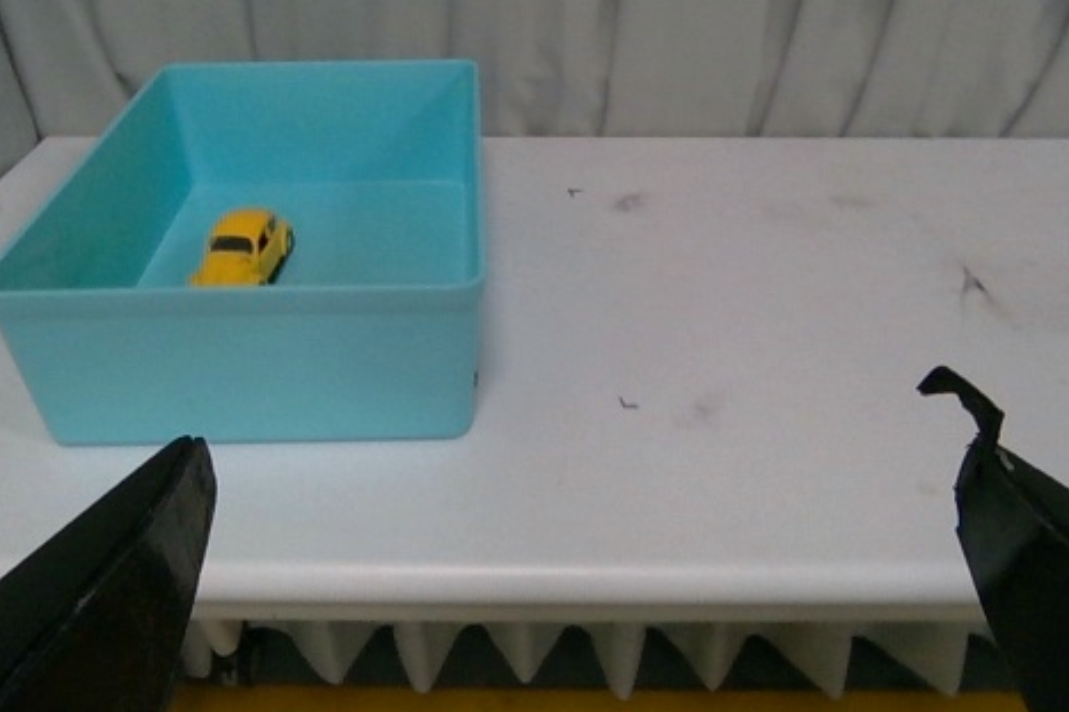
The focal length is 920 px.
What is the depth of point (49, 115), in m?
0.733
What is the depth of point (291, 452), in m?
0.480
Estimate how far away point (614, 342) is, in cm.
55.3
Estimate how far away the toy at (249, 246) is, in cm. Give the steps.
Real span ≈ 5.7 cm
Edge pixels: (207, 246), (291, 246)
Span in pixels = 291 - 207 = 84 px
Depth = focal length * real span / span in pixels = 920 * 5.7 / 84 = 62.4 cm
